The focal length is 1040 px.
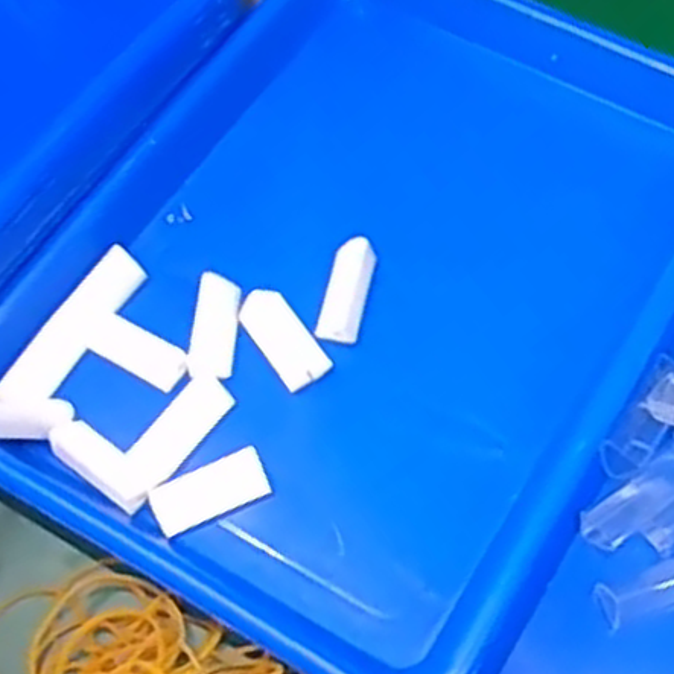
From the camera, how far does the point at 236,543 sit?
1.348 ft

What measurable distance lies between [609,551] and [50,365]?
0.24 metres

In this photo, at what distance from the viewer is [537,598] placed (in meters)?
0.40

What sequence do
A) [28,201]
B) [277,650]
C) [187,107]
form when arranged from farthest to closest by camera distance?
[187,107] → [28,201] → [277,650]

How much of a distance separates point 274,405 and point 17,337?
113mm

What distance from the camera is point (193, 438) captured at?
43.1 cm

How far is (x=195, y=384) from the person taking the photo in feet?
1.44

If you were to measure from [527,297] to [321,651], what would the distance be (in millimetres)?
196

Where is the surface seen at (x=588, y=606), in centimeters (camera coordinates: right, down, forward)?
(9.7, 10.4, 39.3)

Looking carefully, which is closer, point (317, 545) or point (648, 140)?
point (317, 545)

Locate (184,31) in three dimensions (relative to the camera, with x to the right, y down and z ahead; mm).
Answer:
(-70, -140, 487)

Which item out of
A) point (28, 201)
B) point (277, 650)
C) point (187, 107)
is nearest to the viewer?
point (277, 650)

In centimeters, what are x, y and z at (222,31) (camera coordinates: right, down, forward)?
(-5.5, -14.7, 50.9)

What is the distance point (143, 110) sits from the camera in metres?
0.48

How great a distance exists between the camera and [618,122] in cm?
51.5

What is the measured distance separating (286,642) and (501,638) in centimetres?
8.1

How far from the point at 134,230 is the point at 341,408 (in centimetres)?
13.3

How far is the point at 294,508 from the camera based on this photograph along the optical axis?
0.42m

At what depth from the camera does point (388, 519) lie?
0.41 metres

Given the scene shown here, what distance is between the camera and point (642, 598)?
391mm

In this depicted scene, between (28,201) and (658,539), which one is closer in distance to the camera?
(658,539)

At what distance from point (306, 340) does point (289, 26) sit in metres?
0.18
